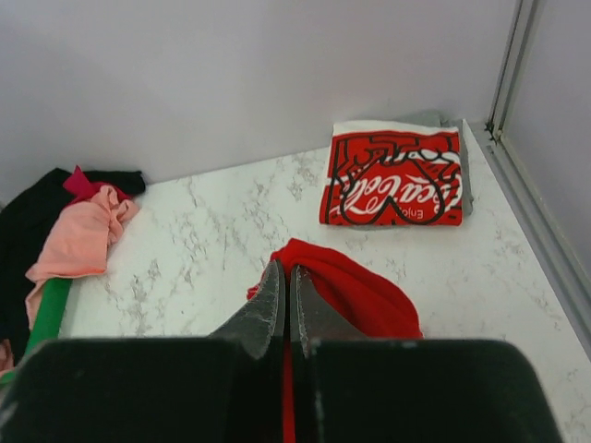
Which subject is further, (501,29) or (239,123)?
(239,123)

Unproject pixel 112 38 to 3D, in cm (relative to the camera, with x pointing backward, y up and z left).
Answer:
(-59.3, 30.6, 30.2)

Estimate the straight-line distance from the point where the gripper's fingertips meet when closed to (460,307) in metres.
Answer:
0.469

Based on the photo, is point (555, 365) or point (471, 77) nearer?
point (555, 365)

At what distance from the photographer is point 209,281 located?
666 millimetres

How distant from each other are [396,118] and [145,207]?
58.8 centimetres

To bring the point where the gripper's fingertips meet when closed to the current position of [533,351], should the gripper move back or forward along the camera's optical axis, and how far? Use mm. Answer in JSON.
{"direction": "forward", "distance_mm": 328}

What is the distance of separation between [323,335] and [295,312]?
1.7cm

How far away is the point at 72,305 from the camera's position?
27.96 inches

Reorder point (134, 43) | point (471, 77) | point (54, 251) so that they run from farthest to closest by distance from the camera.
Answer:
point (54, 251)
point (471, 77)
point (134, 43)

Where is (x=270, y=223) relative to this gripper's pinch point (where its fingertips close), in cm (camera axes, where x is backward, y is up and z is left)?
(-56.1, 1.8, 4.5)

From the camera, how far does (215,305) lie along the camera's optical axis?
0.633 m

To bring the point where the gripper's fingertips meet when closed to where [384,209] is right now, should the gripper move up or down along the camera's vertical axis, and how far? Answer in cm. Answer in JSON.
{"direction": "up", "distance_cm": 4.3}

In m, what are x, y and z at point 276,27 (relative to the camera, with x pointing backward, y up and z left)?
(-0.590, 0.321, 0.028)

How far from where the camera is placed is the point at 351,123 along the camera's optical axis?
2.406 ft

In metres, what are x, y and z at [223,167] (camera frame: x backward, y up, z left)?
(-0.839, 0.128, 0.165)

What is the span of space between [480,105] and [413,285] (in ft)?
1.376

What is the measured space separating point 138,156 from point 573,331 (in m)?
0.845

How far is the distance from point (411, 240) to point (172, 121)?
1.706 ft

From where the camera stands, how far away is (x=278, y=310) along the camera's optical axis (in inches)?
3.74

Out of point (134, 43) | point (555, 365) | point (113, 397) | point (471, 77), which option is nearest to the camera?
point (113, 397)

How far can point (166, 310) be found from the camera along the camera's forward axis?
25.66 inches

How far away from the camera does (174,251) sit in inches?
28.65

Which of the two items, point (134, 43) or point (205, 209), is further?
point (205, 209)

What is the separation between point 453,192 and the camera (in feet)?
1.883

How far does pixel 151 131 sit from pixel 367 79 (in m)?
0.448

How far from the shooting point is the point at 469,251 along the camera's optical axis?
579 mm
